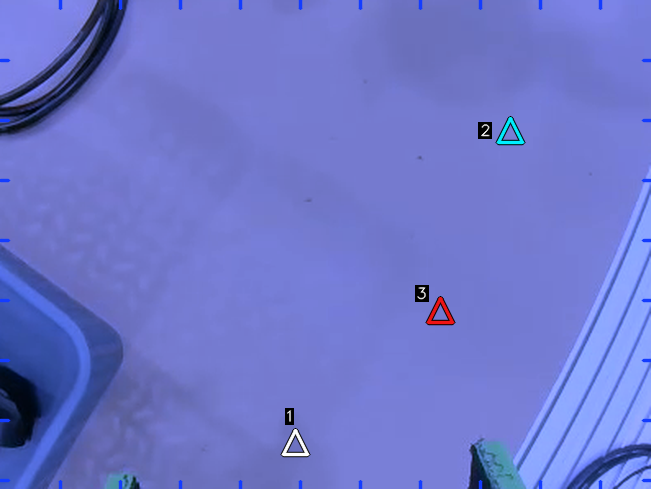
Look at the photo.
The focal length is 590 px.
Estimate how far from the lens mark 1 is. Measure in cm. 35.2
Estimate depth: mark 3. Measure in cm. 37.5
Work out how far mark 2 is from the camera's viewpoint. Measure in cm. 39.6
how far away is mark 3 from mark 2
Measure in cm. 13.6
